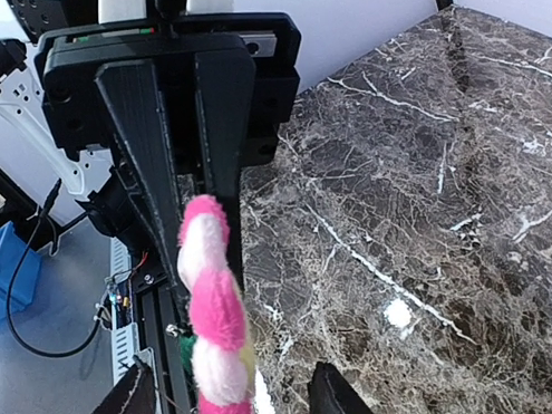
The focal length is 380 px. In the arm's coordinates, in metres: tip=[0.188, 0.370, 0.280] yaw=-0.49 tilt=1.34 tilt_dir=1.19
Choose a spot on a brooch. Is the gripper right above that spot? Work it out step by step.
Brooch: at (212, 326)
Where the gripper would land: (234, 380)
Error right in the picture ≈ 0.011 m, after correcting for the viewing angle (in raw pixels, the point is left of the landing spot)
Error up in the picture ≈ -0.001 m
Picture right, in the arm's axes = (cos(yaw), sin(yaw)) = (cos(-0.49), sin(-0.49)) = (0.882, -0.471)
Picture up, in the arm's axes = (-sin(yaw), cos(yaw)) = (0.471, 0.882)
Move = error right × picture right + error up × picture up = 0.011 × (0.882, -0.471) + (-0.001) × (0.471, 0.882) = (0.009, -0.006) m
Target = tip + move = (0.188, 0.370) + (0.009, -0.006) = (0.197, 0.364) m
Distance to move = √(0.009² + (-0.006)²) = 0.011 m
Lined up (within 0.02 m)? 0.011 < 0.02, so yes
